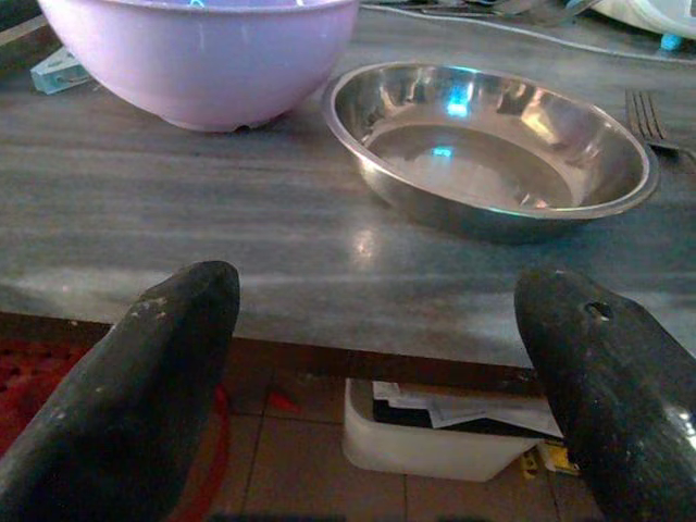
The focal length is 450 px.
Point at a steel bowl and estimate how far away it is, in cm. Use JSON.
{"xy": [484, 154], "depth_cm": 24.0}
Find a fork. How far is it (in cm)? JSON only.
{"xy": [644, 120], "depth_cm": 29.4}
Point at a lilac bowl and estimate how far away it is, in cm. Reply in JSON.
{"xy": [219, 65], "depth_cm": 17.6}
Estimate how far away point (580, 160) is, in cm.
21.9
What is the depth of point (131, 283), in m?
0.15
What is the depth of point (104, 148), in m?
0.21
